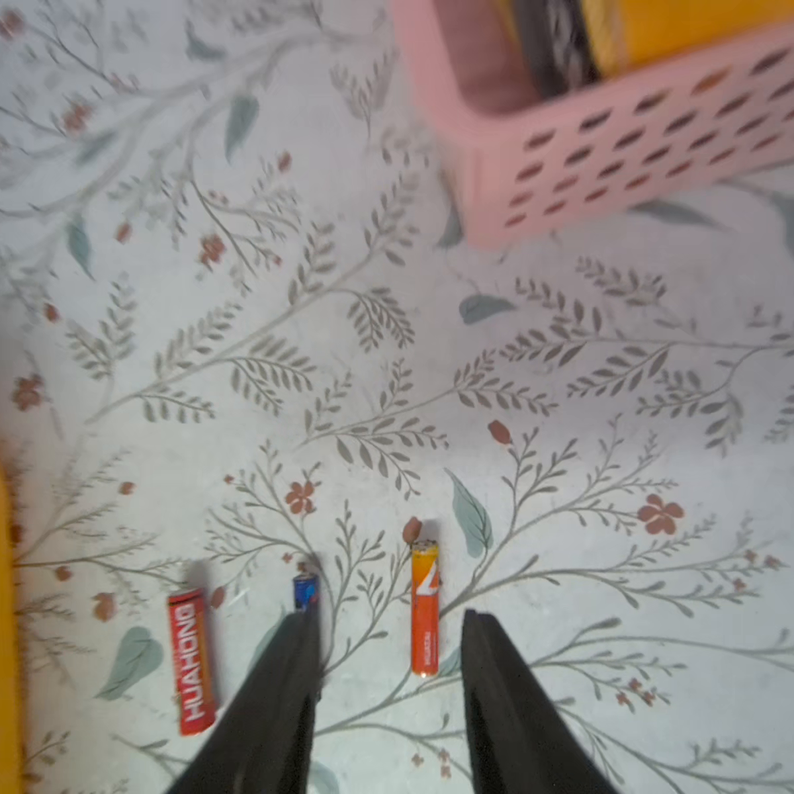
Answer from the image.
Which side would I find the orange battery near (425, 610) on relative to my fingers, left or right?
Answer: Right.
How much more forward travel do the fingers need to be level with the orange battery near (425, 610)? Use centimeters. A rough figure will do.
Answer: 5 centimeters.
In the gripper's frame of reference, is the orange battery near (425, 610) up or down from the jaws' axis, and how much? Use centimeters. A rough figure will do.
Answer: 5 centimeters down.
